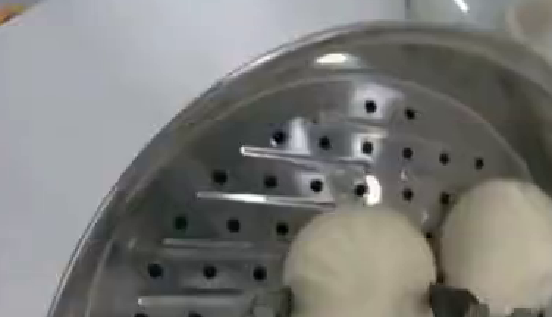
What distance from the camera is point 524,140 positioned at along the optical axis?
267mm

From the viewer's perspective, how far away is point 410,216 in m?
0.265

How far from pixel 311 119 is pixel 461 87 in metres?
0.084

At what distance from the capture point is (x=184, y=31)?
1.332ft

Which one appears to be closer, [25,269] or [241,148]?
[241,148]

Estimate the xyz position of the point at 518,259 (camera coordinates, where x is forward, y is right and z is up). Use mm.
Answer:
(233, 124, -51)

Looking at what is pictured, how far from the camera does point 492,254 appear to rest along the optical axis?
23.7cm

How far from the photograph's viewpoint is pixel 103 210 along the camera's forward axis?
16.0 centimetres

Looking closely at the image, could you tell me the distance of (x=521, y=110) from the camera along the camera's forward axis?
24.7cm

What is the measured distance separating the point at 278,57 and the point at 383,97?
10.6 cm

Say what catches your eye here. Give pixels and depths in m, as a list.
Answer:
- neighbour bun [502, 241]: 0.236 m
- held baozi [358, 264]: 0.185 m

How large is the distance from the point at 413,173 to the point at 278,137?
0.262 ft

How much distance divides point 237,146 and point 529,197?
15.6cm

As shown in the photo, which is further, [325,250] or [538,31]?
[538,31]

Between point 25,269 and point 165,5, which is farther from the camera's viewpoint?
point 165,5

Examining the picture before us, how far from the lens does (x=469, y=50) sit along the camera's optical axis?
20.3cm

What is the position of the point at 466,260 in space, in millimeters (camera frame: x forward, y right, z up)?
(247, 102, -54)

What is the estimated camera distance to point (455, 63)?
22.5 centimetres
